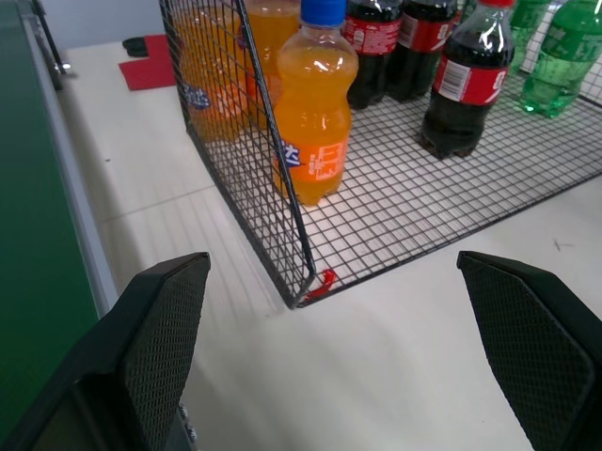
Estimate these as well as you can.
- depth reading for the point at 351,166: 36 centimetres
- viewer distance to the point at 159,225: 30 centimetres
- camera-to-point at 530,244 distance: 30 centimetres
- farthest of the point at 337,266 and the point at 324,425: the point at 337,266
